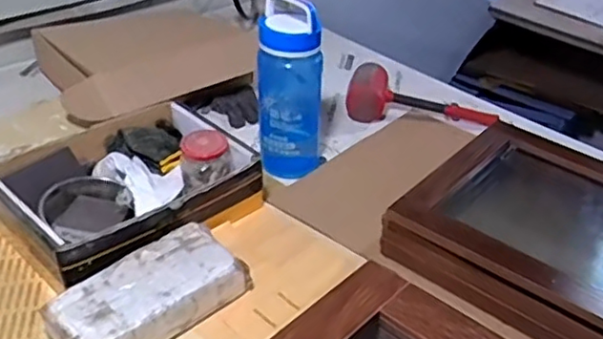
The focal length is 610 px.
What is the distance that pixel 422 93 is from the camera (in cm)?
140.2

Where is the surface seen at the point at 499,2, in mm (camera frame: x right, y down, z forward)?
(639, -538, 1930)

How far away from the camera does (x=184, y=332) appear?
2.454 feet

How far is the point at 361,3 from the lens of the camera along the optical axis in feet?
5.778

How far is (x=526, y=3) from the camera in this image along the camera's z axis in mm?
1962

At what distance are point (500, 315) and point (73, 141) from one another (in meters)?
0.677

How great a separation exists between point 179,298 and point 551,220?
1.761 ft

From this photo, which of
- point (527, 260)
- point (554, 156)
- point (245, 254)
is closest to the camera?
point (527, 260)

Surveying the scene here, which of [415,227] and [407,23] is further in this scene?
[407,23]

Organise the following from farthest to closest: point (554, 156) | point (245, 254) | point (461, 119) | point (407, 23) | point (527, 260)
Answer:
point (407, 23) → point (461, 119) → point (554, 156) → point (245, 254) → point (527, 260)

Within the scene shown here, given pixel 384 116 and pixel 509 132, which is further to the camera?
pixel 384 116

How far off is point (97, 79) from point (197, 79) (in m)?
0.173

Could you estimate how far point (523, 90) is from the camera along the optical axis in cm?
208.6

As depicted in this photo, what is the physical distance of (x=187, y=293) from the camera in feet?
2.411

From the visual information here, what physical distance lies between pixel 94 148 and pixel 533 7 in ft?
4.929

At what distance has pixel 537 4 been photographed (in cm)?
194.2

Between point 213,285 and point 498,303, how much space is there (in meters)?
0.369

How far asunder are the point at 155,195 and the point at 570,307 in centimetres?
55.8

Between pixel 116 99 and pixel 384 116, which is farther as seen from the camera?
pixel 384 116

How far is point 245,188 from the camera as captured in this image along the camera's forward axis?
918mm

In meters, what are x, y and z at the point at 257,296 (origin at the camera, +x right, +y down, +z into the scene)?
(-0.056, 0.166, 0.806)

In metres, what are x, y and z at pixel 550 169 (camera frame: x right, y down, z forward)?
(0.414, -0.001, 0.976)

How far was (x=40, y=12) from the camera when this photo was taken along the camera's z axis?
1360mm
